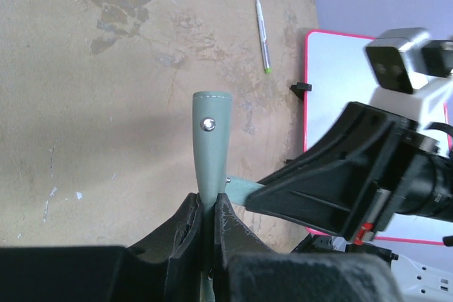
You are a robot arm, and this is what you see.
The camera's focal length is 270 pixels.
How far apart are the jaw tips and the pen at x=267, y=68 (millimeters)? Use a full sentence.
The pen at x=267, y=68 lies roughly 383 mm from the fingertips.
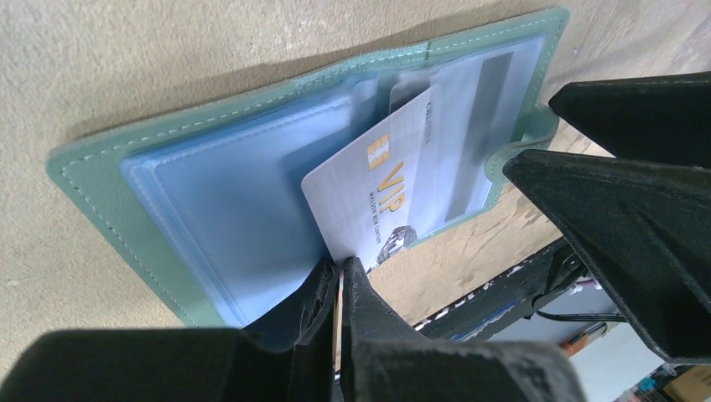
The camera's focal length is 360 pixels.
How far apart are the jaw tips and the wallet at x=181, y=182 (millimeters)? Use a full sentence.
The wallet at x=181, y=182 lies roughly 73 mm from the fingertips.
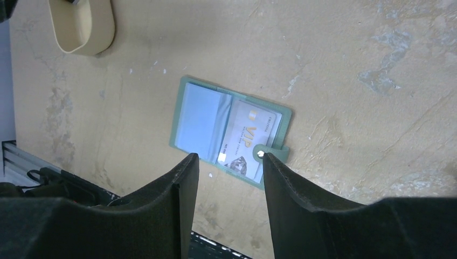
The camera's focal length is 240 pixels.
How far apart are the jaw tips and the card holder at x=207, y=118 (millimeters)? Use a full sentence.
The card holder at x=207, y=118 lies roughly 162 mm from the fingertips.
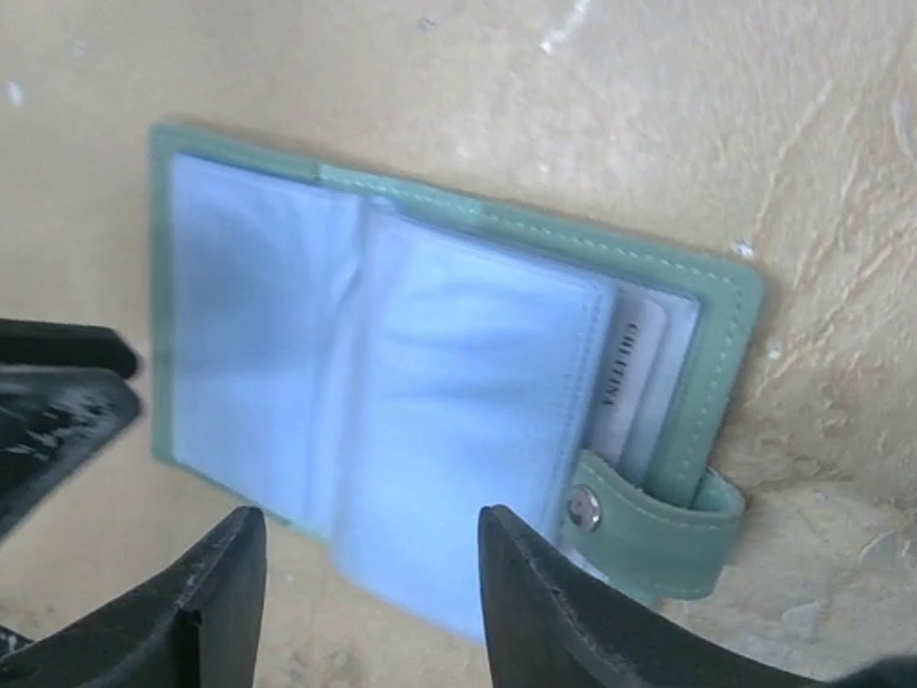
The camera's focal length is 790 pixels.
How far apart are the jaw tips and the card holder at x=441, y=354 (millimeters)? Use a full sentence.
The card holder at x=441, y=354 lies roughly 47 mm from the fingertips.
